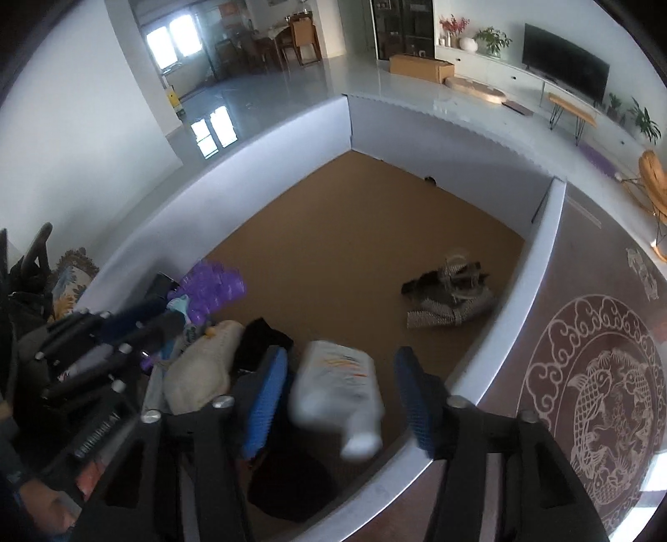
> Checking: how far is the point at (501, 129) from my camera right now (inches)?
~52.7 inches
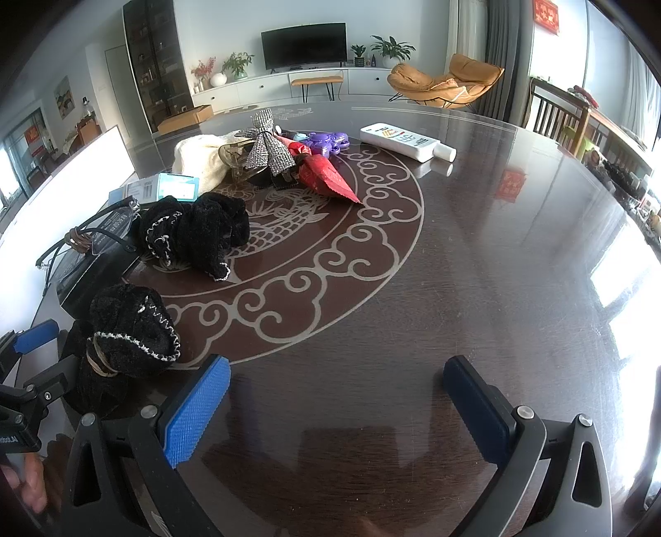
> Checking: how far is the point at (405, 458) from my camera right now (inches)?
~3.5 inches
